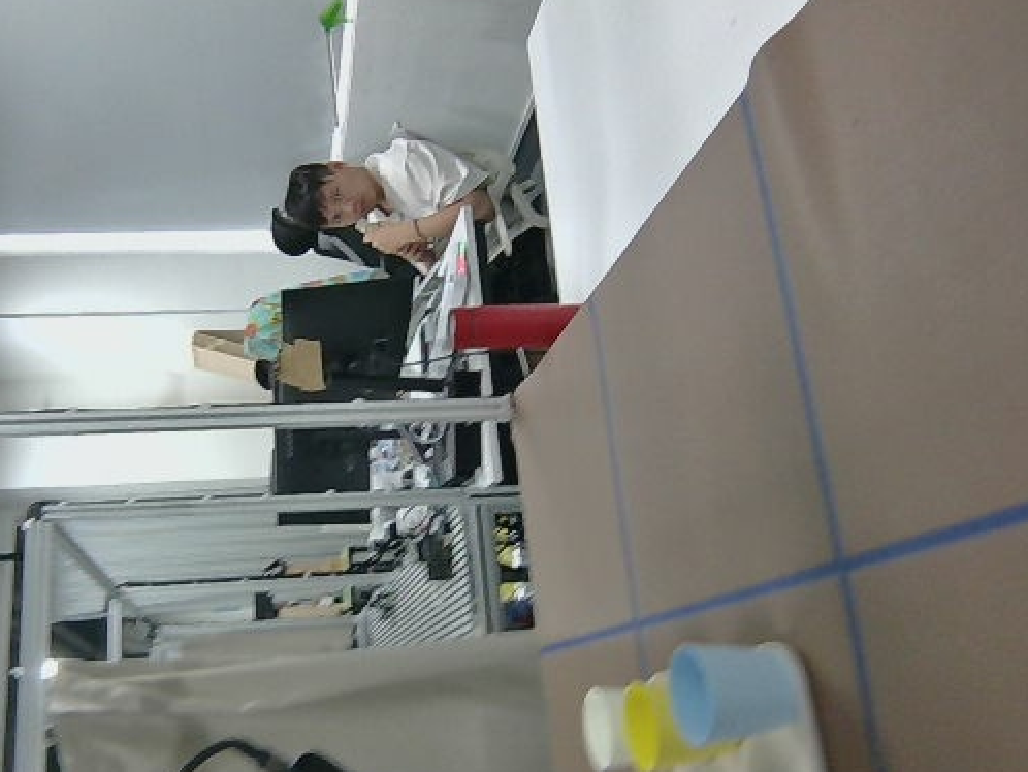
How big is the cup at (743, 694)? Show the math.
True span ≈ 10.0 cm
Edge pixels: (671, 694), (799, 694)
Span in pixels = 799 - 671 = 128 px
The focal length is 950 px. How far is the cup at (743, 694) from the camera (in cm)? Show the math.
Distance from the camera = focal length · true span / span in pixels = 950 · 10.0 / 128 = 74.2 cm
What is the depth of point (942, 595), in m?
0.589
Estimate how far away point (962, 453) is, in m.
0.568
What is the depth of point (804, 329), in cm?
72.7
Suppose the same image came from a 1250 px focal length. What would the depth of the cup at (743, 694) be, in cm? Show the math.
Distance from the camera = focal length · true span / span in pixels = 1250 · 10.0 / 128 = 97.7 cm
